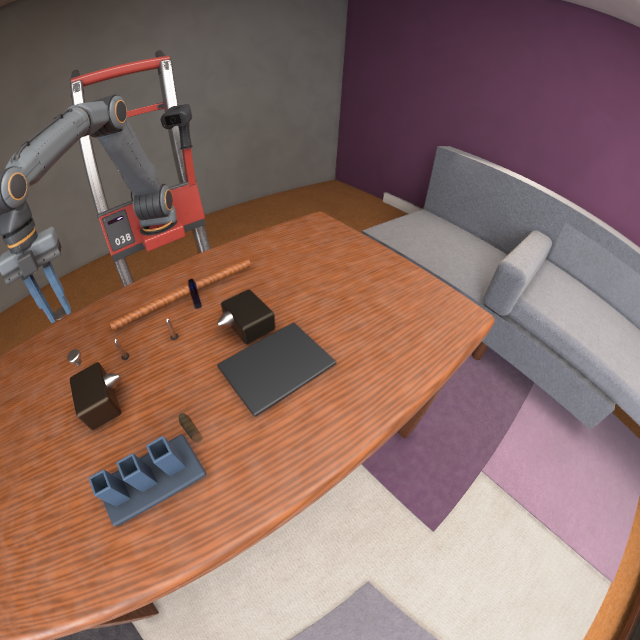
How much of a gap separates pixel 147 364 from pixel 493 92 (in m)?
3.127

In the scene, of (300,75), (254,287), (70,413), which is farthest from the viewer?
(300,75)

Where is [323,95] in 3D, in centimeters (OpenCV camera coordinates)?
(4.2, -271.1, 295.8)

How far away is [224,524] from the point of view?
41.5 centimetres

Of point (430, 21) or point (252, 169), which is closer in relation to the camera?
point (430, 21)

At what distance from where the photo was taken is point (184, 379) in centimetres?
62.1

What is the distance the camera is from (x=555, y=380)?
128.6cm

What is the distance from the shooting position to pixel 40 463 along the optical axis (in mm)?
411

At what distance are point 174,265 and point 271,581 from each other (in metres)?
1.249

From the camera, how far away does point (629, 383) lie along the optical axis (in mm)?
952

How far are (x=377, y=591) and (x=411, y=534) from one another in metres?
0.292

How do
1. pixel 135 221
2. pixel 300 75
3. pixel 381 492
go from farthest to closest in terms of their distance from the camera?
1. pixel 300 75
2. pixel 381 492
3. pixel 135 221

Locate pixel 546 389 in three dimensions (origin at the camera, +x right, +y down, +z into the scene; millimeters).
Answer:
(1285, 394, 1351)

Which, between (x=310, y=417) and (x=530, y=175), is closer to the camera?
(x=310, y=417)

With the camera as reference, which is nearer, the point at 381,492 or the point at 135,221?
the point at 135,221

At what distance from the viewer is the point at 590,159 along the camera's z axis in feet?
4.882

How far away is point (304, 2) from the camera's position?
6.407ft

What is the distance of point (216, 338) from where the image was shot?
0.712 meters

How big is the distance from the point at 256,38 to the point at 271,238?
2.717 metres

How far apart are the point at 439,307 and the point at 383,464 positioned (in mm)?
817

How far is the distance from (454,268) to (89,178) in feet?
6.458

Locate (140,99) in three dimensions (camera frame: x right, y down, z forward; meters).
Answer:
(-1.562, -1.918, 1.808)

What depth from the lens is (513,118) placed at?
72.54 inches
